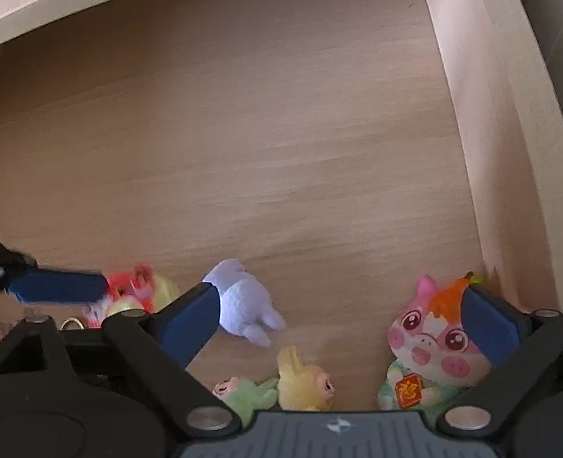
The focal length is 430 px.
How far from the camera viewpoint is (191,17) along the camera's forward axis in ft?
0.898

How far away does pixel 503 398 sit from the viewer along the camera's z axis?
2.37 inches

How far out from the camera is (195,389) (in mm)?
69

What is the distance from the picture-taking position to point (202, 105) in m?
0.259

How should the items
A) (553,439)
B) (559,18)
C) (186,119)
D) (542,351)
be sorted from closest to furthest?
(553,439) < (542,351) < (559,18) < (186,119)

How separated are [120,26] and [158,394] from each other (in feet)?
0.969

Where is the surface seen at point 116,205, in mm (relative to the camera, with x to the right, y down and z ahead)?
(-102, -13, 258)

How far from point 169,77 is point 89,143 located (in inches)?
2.74

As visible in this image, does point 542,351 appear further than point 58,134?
No

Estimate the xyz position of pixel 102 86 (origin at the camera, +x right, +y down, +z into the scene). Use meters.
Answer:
(-0.127, -0.095, 0.278)

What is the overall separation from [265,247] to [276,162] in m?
0.048

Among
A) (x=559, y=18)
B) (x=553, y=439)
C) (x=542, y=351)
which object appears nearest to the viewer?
(x=553, y=439)

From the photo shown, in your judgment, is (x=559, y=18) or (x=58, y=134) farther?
(x=58, y=134)

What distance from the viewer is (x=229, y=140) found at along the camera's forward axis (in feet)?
0.824

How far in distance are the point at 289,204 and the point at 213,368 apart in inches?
3.90

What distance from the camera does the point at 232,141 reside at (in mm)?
251

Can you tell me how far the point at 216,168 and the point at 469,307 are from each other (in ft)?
0.562

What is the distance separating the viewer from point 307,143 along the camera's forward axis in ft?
0.793

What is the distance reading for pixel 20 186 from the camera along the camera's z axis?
279 millimetres

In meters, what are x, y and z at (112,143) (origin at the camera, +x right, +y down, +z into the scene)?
(-0.110, -0.053, 0.267)

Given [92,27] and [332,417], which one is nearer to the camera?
[332,417]

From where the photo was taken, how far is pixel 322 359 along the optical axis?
0.219m

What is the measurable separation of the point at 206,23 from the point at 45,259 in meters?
0.190
